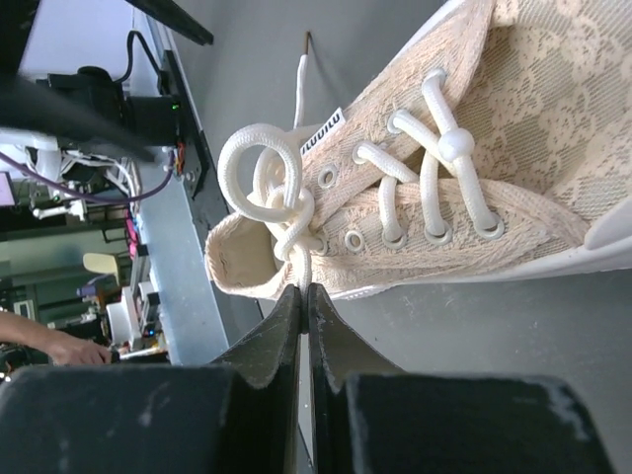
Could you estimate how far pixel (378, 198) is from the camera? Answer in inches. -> 5.1
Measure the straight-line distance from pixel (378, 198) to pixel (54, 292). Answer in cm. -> 580.8
